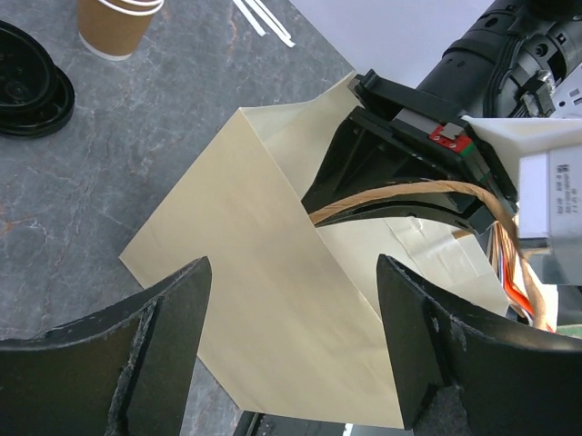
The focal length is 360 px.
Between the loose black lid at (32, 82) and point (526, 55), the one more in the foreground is point (526, 55).
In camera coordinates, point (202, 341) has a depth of 0.334 meters.
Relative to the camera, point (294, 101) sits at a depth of 0.604 meters.
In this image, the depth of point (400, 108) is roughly 0.192 meters.
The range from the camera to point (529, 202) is 0.122 meters.
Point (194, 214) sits 0.226 meters from the camera.
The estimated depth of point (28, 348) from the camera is 0.051 meters.
